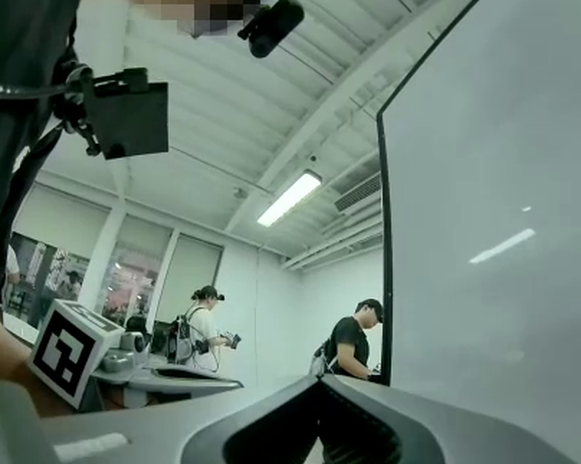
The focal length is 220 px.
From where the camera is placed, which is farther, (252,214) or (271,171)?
(252,214)

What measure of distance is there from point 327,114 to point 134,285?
334.6cm

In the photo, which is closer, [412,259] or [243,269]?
[412,259]

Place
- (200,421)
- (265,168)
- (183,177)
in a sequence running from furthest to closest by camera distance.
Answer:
1. (183,177)
2. (265,168)
3. (200,421)

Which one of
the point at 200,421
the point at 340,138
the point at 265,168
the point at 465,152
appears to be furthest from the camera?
the point at 265,168

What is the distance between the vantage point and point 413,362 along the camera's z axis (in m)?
0.202

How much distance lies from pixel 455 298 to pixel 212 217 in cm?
359.8

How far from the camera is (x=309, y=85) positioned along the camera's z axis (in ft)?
4.976

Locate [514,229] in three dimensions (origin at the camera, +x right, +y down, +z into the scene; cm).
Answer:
(20.1, -1.2, 13.8)

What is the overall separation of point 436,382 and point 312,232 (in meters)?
3.230

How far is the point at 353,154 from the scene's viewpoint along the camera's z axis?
1987 millimetres

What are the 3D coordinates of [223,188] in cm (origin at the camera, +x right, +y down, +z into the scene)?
(-86.0, -56.3, 279.7)

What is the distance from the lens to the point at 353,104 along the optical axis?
5.129ft

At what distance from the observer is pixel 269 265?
3.959 meters

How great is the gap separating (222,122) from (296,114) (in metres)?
0.707

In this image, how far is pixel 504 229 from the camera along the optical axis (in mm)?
149

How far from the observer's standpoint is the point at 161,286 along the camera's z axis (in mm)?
2983

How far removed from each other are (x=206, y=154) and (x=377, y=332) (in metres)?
2.805

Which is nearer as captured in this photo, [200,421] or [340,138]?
[200,421]

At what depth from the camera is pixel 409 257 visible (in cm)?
27.1

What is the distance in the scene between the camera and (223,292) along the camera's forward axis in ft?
11.193

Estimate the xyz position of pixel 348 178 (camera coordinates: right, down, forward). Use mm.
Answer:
(610, -581, 2264)

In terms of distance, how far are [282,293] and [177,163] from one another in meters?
2.660
